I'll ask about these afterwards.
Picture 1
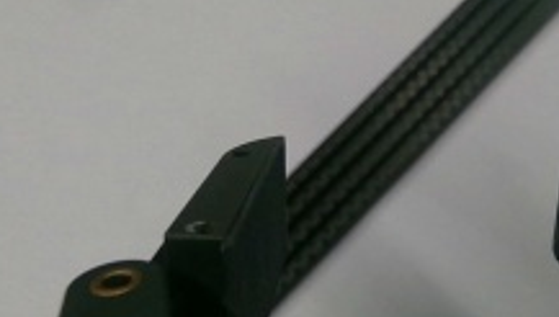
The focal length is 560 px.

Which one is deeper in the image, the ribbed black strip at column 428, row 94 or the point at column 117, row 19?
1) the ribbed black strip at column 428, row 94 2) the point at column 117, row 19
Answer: 2
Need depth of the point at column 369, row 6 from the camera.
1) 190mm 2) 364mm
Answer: 1
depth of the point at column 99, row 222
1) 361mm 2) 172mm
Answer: 2
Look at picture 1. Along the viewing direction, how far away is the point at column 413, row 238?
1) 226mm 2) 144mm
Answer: 2
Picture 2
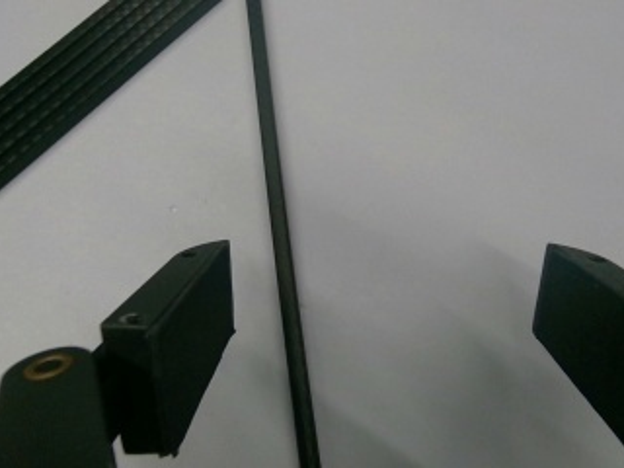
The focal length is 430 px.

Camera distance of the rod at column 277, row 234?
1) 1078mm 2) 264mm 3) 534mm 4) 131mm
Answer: 4
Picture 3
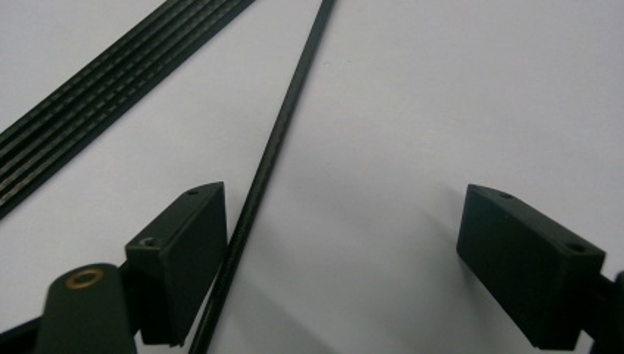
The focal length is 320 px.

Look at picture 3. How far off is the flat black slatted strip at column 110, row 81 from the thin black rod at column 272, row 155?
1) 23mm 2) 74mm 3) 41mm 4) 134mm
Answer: 2
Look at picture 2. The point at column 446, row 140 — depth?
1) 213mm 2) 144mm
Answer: 2
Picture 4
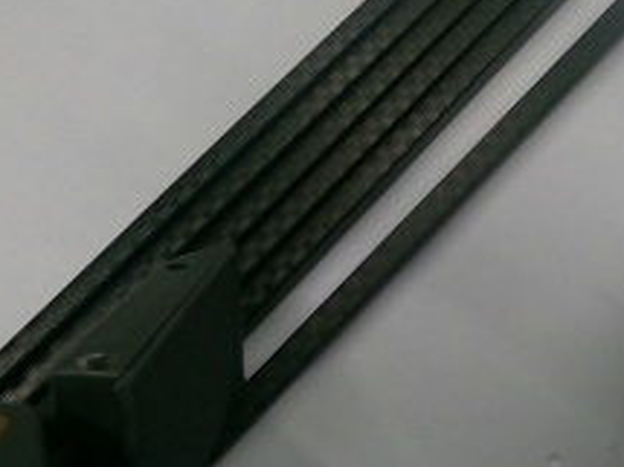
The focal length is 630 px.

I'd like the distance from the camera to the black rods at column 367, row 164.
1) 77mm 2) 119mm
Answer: 2
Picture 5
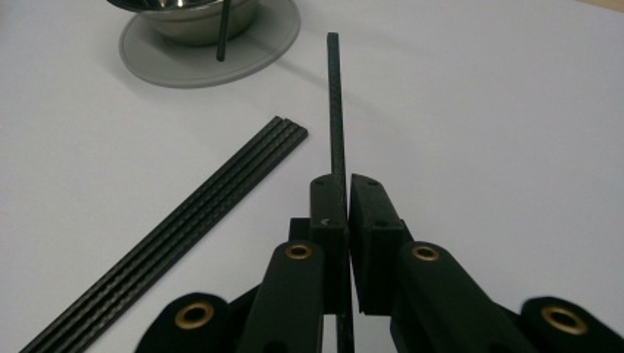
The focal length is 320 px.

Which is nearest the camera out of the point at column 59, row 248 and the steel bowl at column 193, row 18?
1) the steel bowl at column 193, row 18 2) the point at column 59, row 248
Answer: 2
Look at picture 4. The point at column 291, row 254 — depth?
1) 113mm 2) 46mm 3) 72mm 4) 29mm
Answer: 1
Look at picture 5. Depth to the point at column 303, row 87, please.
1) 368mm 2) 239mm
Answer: 2
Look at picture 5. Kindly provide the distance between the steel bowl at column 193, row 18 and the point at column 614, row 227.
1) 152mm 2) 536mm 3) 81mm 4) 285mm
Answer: 4
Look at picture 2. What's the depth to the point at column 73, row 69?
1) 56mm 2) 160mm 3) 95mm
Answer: 2
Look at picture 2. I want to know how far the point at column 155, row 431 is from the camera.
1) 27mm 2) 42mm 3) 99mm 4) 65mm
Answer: 4
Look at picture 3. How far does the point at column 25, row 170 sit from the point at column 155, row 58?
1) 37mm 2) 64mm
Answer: 2
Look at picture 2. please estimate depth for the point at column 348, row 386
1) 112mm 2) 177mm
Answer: 1
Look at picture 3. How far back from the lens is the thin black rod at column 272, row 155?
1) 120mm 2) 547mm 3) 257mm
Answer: 1
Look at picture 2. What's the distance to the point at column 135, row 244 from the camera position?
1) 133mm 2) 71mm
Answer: 1
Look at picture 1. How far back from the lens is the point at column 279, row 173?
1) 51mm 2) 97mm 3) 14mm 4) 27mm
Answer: 2
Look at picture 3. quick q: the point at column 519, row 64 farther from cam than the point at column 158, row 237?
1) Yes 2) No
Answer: 1
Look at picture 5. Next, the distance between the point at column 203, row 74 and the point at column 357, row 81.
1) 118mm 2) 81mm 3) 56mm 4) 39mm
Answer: 1
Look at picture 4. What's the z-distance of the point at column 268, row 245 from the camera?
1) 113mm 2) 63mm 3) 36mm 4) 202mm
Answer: 1
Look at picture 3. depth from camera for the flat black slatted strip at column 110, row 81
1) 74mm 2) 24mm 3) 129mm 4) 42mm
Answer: 3
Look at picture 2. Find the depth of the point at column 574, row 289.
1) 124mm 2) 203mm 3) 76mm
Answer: 3
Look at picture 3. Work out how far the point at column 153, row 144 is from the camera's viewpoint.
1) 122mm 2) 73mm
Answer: 1
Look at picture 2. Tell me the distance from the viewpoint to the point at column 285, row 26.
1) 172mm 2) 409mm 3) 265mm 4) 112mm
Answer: 1
